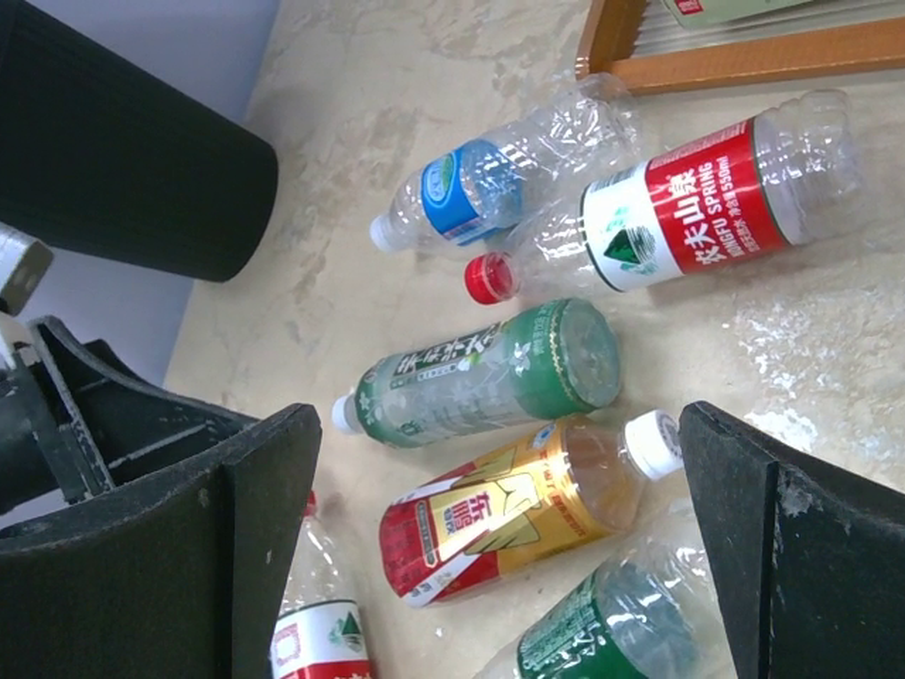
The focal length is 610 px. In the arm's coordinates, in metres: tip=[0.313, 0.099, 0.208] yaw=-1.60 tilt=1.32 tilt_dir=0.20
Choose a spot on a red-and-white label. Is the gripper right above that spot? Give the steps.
Red-and-white label: at (679, 219)
Going straight down, the gripper lands at: (775, 483)
Error right in the image ≈ -0.005 m
Error up in the image ≈ 0.115 m
Image right, in the arm's axes = (cos(yaw), sin(yaw)) = (cos(-1.60), sin(-1.60)) = (-0.029, -1.000)
Image up, in the arm's axes = (-sin(yaw), cos(yaw)) = (1.000, -0.029)
Move = error right × image right + error up × image up = -0.005 × (-0.029, -1.000) + 0.115 × (1.000, -0.029) = (0.115, 0.002) m
Target = tip + move = (0.313, 0.099) + (0.115, 0.002) = (0.428, 0.101) m
Distance to move = √(0.115² + 0.002²) = 0.115 m
Lined up (within 0.02 m)? 0.115 ≥ 0.02, so no
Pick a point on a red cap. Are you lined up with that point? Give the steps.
Red cap: at (487, 272)
Going straight down, the gripper lands at: (775, 483)
Error right in the image ≈ -0.138 m
Error up in the image ≈ 0.136 m
Image right, in the arm's axes = (cos(yaw), sin(yaw)) = (cos(-1.60), sin(-1.60)) = (-0.029, -1.000)
Image up, in the arm's axes = (-sin(yaw), cos(yaw)) = (1.000, -0.029)
Move = error right × image right + error up × image up = -0.138 × (-0.029, -1.000) + 0.136 × (1.000, -0.029) = (0.140, 0.134) m
Target = tip + move = (0.313, 0.099) + (0.140, 0.134) = (0.453, 0.233) m
Distance to move = √(0.140² + 0.134²) = 0.194 m
Lined up (within 0.02 m)? 0.194 ≥ 0.02, so no
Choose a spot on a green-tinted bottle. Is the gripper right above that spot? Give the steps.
Green-tinted bottle: at (525, 371)
Going straight down, the gripper lands at: (775, 483)
Error right in the image ≈ -0.096 m
Error up in the image ≈ 0.059 m
Image right, in the arm's axes = (cos(yaw), sin(yaw)) = (cos(-1.60), sin(-1.60)) = (-0.029, -1.000)
Image up, in the arm's axes = (-sin(yaw), cos(yaw)) = (1.000, -0.029)
Move = error right × image right + error up × image up = -0.096 × (-0.029, -1.000) + 0.059 × (1.000, -0.029) = (0.062, 0.094) m
Target = tip + move = (0.313, 0.099) + (0.062, 0.094) = (0.375, 0.193) m
Distance to move = √(0.062² + 0.094²) = 0.113 m
Lined up (within 0.02 m)? 0.113 ≥ 0.02, so no
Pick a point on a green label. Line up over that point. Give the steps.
Green label: at (566, 644)
Going straight down, the gripper lands at: (775, 483)
Error right in the image ≈ -0.079 m
Error up in the image ≈ -0.069 m
Image right, in the arm's axes = (cos(yaw), sin(yaw)) = (cos(-1.60), sin(-1.60)) = (-0.029, -1.000)
Image up, in the arm's axes = (-sin(yaw), cos(yaw)) = (1.000, -0.029)
Move = error right × image right + error up × image up = -0.079 × (-0.029, -1.000) + (-0.069) × (1.000, -0.029) = (-0.067, 0.081) m
Target = tip + move = (0.313, 0.099) + (-0.067, 0.081) = (0.246, 0.180) m
Distance to move = √((-0.067)² + 0.081²) = 0.105 m
Lined up before the move (within 0.02 m)? 0.105 ≥ 0.02, so no
